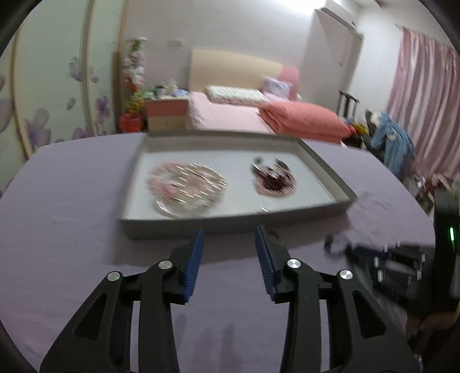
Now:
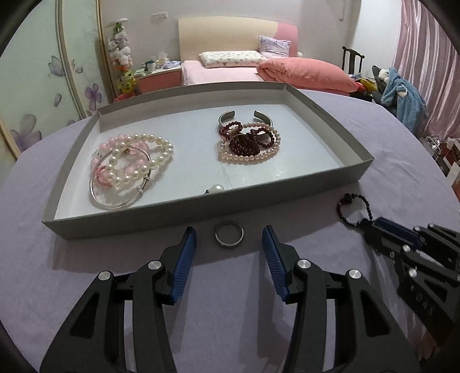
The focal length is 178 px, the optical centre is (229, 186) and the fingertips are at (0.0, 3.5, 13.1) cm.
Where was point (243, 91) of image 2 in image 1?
[266, 141]
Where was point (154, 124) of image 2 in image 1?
[200, 156]
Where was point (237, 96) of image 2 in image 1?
[261, 144]
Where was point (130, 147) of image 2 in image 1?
[190, 173]
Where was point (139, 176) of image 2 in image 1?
[204, 196]
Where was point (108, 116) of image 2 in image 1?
[155, 141]
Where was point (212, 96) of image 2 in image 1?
[243, 142]
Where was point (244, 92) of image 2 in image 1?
[267, 141]
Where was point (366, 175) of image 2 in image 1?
[351, 209]
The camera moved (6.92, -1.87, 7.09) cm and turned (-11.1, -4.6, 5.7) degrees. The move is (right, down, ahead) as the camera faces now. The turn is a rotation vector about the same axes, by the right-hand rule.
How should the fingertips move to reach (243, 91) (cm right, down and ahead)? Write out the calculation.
In image 1: (266, 141)
Lens distortion: large, but it mostly cancels out here
With the camera's turn undone = (266, 141) rotated by (11.1, 4.6, -5.7) degrees = (278, 96)
Parallax in x = 278 - 243 = 35 px
Pixels from centre = 278 - 229 = 49 px
Depth = (focal length · move right - pixels from centre · move ahead) / parallax = (178 · 6.92 - 49 · 7.09) / 35 = (1231.76 - 347.41) / 35 = 884.35 / 35 = 25.3 cm
Right of the camera ≈ 2.2 cm
Down from the camera ≈ -15.2 cm
From the fingertips = (right, down, depth) - fingertips = (2.2, -15.2, 25.3) - (0.0, 3.5, 13.1) = (2.2, -18.7, 12.2) cm
Would closing now pinch that exact spot? no
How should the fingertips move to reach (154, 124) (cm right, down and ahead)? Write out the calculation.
In image 1: (200, 156)
Lens distortion: too large to triangulate
Estimated depth ≈ 21.9 cm
Right of the camera ≈ -10.4 cm
Down from the camera ≈ -8.6 cm
From the fingertips = (right, down, depth) - fingertips = (-10.4, -8.6, 21.9) - (0.0, 3.5, 13.1) = (-10.4, -12.1, 8.8) cm
Would closing now pinch that exact spot? no
